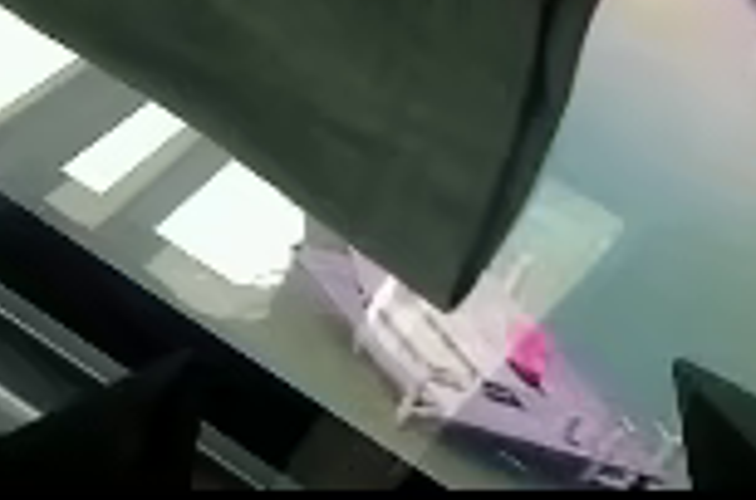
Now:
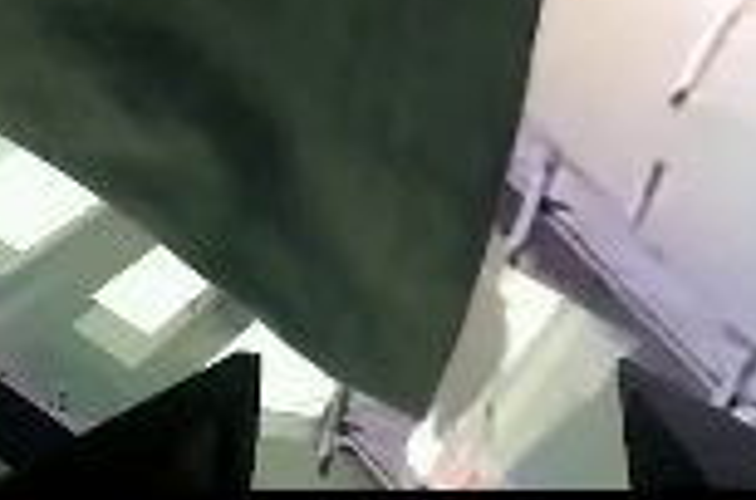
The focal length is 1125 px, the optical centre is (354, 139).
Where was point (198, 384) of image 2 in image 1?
on the gripper
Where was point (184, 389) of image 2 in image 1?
on the gripper
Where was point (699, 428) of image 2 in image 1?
on the gripper
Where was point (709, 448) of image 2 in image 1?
on the gripper
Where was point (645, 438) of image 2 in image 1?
on the gripper
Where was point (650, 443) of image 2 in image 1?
on the gripper
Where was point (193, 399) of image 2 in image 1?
on the gripper
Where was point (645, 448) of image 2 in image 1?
on the gripper
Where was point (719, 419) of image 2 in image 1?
on the gripper
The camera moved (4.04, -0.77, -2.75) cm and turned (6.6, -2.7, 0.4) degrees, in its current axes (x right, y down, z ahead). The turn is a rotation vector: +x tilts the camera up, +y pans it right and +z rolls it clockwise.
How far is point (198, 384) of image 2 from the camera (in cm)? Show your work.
In image 1: it moves with the camera, so can't triangulate
Depth by eye ~ 17.2 cm
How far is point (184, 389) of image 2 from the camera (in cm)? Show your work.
In image 1: it moves with the camera, so can't triangulate
Depth by eye ~ 17.1 cm
